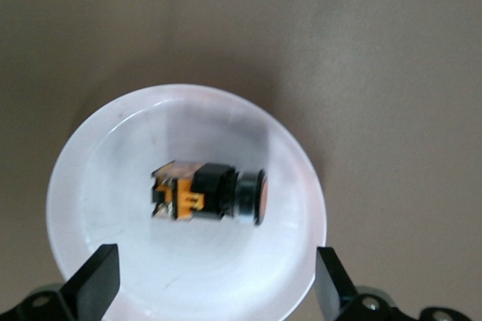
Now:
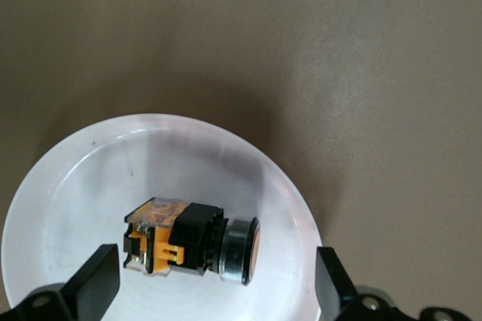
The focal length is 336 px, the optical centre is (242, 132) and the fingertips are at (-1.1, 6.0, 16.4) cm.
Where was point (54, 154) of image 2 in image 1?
[87, 126]
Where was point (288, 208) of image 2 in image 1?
[292, 163]
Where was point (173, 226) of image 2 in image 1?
[193, 178]
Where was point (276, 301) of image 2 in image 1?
[284, 248]
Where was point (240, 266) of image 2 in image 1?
[251, 208]
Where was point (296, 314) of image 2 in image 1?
[302, 259]
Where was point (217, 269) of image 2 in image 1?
[232, 214]
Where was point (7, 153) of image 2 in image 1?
[46, 129]
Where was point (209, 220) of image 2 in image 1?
[223, 175]
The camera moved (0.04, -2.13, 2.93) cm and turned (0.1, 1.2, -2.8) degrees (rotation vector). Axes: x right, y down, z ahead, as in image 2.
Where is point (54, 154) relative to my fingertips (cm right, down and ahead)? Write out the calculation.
Match in image 1: (87, 126)
Lens distortion: small
Corrected for the turn = (87, 126) rotated by (-0.1, -1.2, 2.8) degrees = (79, 119)
Disparity in y = 119 - 154 = -35 px
Pixels from centre = 119 - 132 = -13 px
Depth = (focal length · move down - pixels from centre · move ahead) / disparity = (336 · (-2.13) - (-13) · 2.93) / (-35) = (-715.68 - (-38.09)) / (-35) = -677.59 / (-35) = 19.4 cm
Right of the camera = (x - centre x) · depth / focal length = (54 - 242) · 19.4 / 336 = -10.9 cm
Down from the camera = (y - centre y) · depth / focal length = (154 - 132) · 19.4 / 336 = 1.3 cm
From the fingertips = (right, down, depth) - fingertips = (-10.9, 1.3, 19.4) - (-1.1, 6.0, 16.4) = (-9.8, -4.7, 3.0) cm
Would closing now pinch that exact spot? no
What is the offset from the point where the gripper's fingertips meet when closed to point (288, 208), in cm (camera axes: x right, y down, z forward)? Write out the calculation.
Match in image 1: (292, 163)
Lens distortion: small
Corrected for the turn = (292, 163) rotated by (-0.1, -1.2, 2.8) degrees = (283, 166)
Disparity in y = 166 - 208 = -42 px
Pixels from centre = 166 - 132 = 34 px
Depth = (focal length · move down - pixels from centre · move ahead) / disparity = (336 · (-2.13) - 34 · 2.93) / (-42) = (-715.68 - 99.62) / (-42) = -815.3 / (-42) = 19.4 cm
Right of the camera = (x - centre x) · depth / focal length = (288 - 242) · 19.4 / 336 = 2.7 cm
Down from the camera = (y - centre y) · depth / focal length = (208 - 132) · 19.4 / 336 = 4.4 cm
From the fingertips = (right, down, depth) - fingertips = (2.7, 4.4, 19.4) - (-1.1, 6.0, 16.4) = (3.8, -1.6, 3.0) cm
Would closing now pinch that exact spot? no
